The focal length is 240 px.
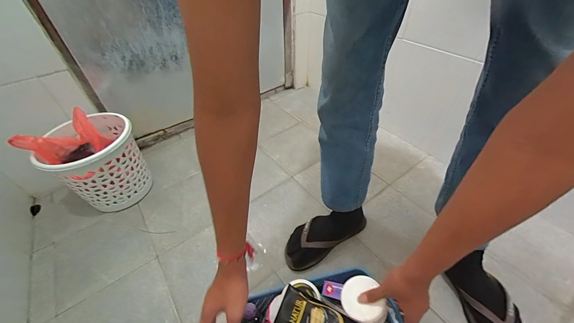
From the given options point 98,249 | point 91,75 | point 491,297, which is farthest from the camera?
point 91,75

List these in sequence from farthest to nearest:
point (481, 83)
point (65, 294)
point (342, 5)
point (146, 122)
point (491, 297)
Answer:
1. point (146, 122)
2. point (65, 294)
3. point (491, 297)
4. point (481, 83)
5. point (342, 5)

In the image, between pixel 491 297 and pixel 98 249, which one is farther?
pixel 98 249

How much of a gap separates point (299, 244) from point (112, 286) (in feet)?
1.704

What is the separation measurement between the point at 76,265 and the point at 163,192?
307 millimetres

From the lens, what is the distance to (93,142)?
0.752 meters

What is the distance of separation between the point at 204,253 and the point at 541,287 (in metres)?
0.890

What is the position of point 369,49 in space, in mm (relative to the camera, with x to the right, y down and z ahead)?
(130, -176, 384)

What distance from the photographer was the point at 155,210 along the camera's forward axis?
833 millimetres

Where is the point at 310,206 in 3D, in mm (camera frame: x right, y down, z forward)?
(79, 153, 827)

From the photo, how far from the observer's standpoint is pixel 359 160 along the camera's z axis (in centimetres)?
52.9

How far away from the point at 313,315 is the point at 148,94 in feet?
3.116

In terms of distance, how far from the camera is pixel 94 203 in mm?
791

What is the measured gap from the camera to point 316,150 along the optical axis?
1.025 m

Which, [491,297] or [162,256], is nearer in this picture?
[491,297]

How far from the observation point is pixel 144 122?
986 millimetres

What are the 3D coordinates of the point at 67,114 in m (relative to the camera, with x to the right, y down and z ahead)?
(-0.952, -0.203, 1.063)

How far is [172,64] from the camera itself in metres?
0.961

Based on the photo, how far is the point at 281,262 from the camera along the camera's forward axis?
691 mm

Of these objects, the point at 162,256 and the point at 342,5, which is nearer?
the point at 342,5

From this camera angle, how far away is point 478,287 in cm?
58.1

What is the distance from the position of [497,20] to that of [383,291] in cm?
46.8

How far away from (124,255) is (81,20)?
742 millimetres
